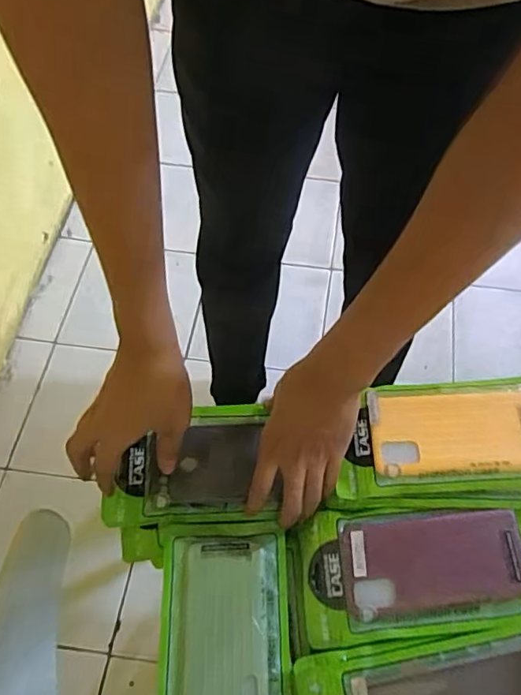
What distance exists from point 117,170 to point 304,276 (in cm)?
94.3

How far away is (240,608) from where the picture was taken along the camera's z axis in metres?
0.458

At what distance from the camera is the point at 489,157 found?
0.308 m

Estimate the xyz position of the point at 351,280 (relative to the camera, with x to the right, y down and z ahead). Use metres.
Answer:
(0.125, -0.089, 0.718)

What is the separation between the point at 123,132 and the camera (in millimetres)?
357

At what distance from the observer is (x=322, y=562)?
46.2 centimetres

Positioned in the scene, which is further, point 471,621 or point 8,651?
point 471,621

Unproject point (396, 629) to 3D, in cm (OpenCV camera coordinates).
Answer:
(11.7, 24.2, 43.0)

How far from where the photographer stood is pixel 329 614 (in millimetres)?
442

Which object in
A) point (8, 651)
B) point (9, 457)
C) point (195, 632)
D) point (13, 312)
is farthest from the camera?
point (13, 312)

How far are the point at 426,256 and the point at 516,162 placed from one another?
0.075 meters

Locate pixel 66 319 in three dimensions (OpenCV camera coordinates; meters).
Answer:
(-0.437, -0.058, 1.254)

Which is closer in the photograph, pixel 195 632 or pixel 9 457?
pixel 195 632

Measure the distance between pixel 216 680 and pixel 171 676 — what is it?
1.48 inches

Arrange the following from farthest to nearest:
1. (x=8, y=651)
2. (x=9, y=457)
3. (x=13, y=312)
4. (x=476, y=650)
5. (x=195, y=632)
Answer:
(x=13, y=312)
(x=9, y=457)
(x=195, y=632)
(x=476, y=650)
(x=8, y=651)

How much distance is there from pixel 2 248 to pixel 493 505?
3.618 ft

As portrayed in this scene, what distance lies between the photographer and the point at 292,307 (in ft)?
4.148

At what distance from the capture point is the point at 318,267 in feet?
4.281

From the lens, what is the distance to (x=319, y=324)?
49.21 inches

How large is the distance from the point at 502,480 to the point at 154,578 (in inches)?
27.77

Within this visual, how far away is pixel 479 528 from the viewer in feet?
1.536

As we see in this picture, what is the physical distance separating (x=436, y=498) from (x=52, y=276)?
1116 mm
